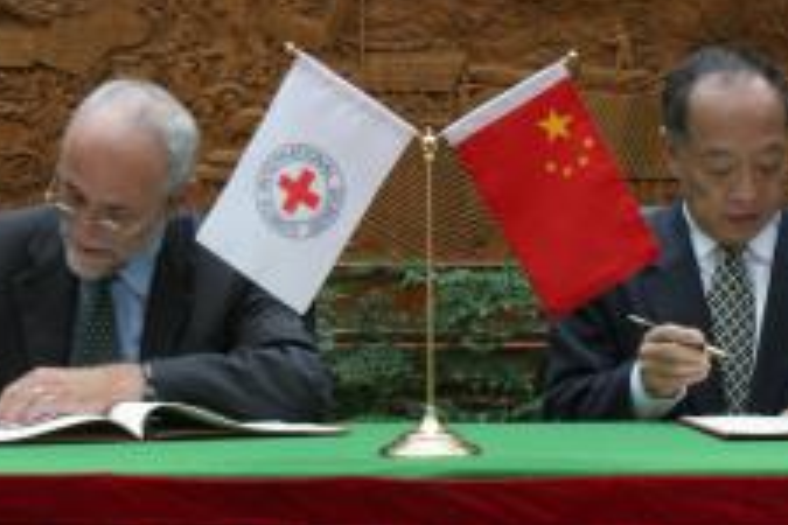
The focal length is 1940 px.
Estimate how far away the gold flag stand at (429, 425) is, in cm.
222.8
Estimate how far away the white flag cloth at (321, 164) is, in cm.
259.2
